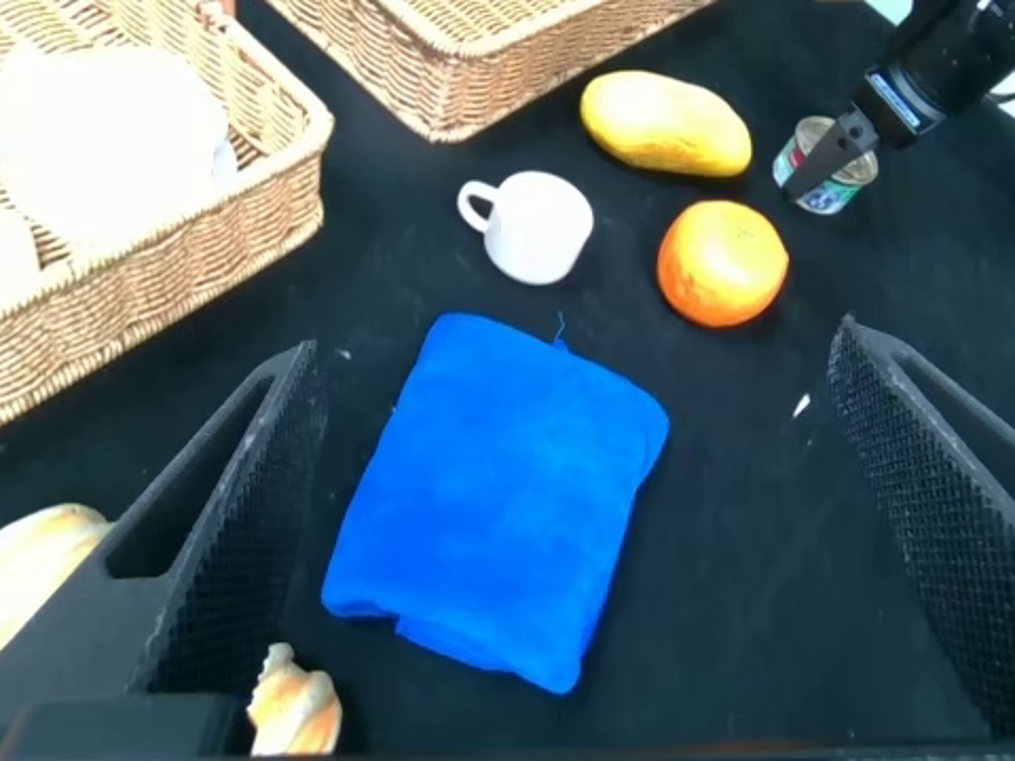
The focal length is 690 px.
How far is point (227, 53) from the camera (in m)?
0.343
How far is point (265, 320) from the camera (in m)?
0.337
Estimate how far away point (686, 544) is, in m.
0.337
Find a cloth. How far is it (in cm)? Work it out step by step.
Position in the image: (502, 504)
Edges: (440, 653), (557, 345)
Span in the image = √((557 - 440)² + (653 - 345)²) = 329 px
Actual span ≈ 15.0 cm
Depth = focal length · actual span / span in the image = 690 · 15.0 / 329 = 31.5 cm
